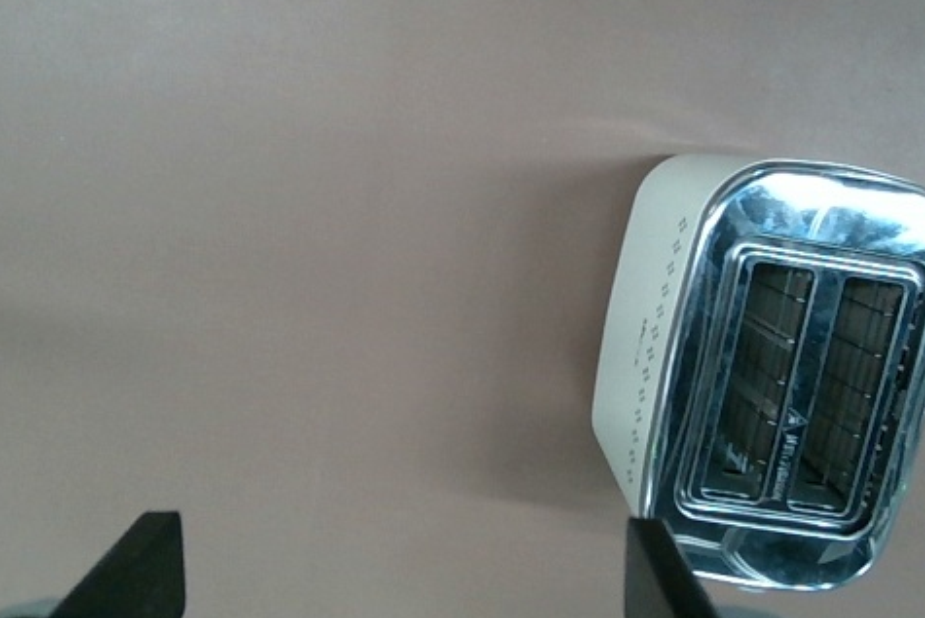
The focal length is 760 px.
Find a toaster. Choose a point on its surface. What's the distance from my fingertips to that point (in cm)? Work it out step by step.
Where the fingertips would meet: pixel (411, 533), depth ~ 16.4 cm
Toaster: pixel (787, 289), depth ~ 42.6 cm
Ahead = object depth - fingertip depth = 42.6 - 16.4 = 26.2 cm
Right of the fingertips ~ 19.6 cm
Down from the fingertips ~ -4.2 cm
Total distance = sqrt(ahead**2 + right**2 + down**2) = sqrt(26.2**2 + 19.6**2 + (-4.2)**2) = 33.0 cm
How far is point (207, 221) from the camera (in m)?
0.579
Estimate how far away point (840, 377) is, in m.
0.451
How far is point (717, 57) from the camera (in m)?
0.565
